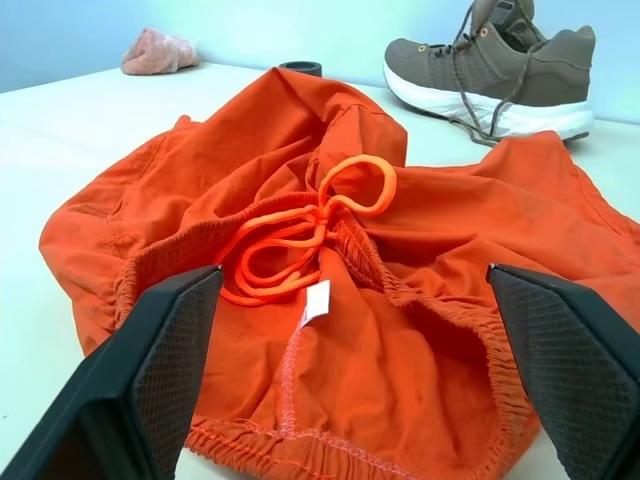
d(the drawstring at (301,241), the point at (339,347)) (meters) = 0.077
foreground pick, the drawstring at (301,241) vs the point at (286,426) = point at (286,426)
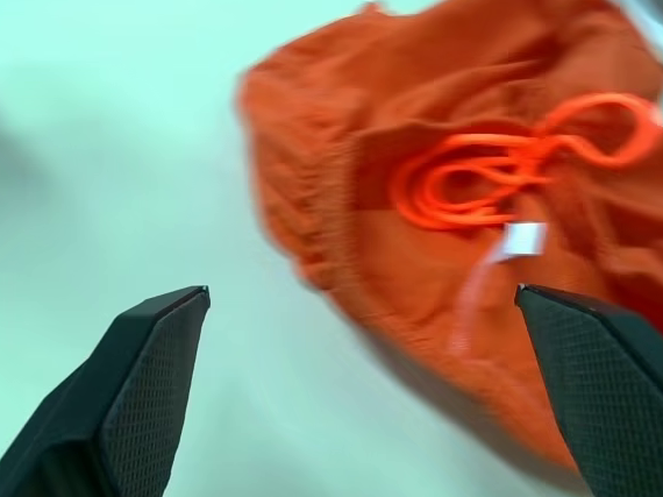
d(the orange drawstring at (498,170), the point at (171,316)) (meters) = 0.162
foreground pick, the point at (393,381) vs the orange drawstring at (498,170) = point at (393,381)
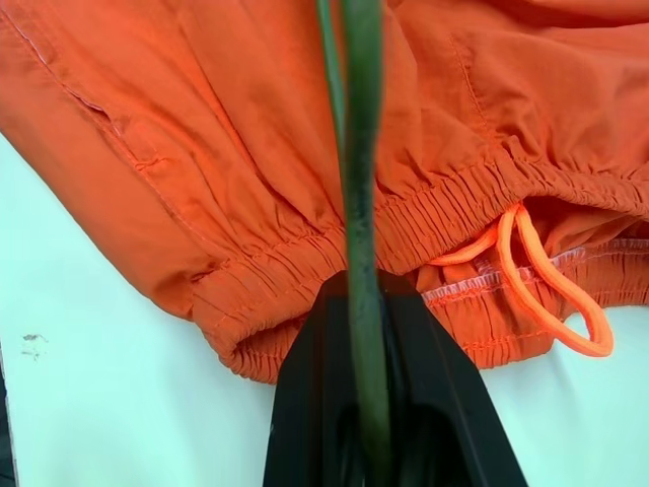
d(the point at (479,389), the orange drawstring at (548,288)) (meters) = 0.055
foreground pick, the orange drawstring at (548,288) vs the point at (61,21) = orange drawstring at (548,288)
